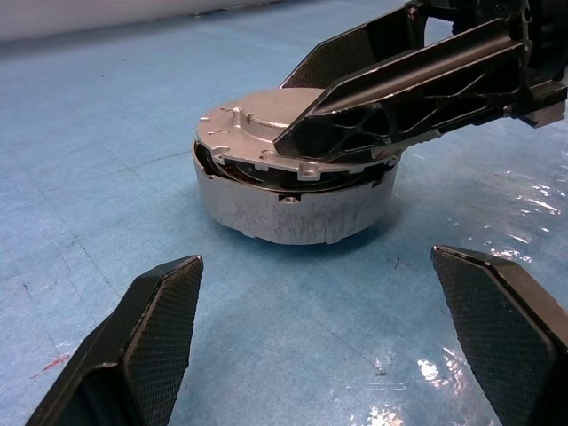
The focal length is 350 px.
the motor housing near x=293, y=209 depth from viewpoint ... 5.1 inches.
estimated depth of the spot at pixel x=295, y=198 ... 5.1 inches.
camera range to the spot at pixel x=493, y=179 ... 7.9 inches.
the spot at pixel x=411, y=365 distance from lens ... 4.6 inches.
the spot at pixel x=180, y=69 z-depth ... 12.8 inches.
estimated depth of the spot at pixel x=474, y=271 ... 3.1 inches.
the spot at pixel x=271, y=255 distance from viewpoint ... 6.0 inches.
